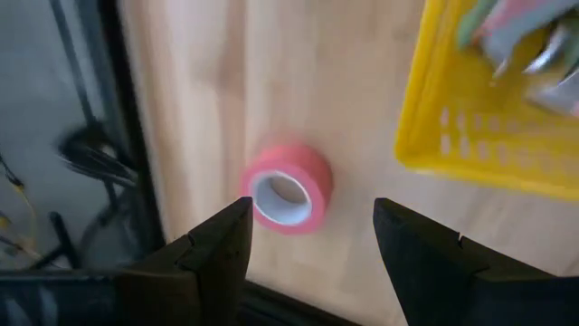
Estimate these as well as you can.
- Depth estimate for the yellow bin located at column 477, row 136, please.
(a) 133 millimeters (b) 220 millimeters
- (a) 133 millimeters
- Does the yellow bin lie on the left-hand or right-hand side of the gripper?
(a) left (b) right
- (b) right
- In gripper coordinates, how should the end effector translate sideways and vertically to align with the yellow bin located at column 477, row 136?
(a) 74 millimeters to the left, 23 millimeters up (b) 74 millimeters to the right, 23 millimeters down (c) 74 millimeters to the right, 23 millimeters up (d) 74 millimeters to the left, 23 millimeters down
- (c) 74 millimeters to the right, 23 millimeters up
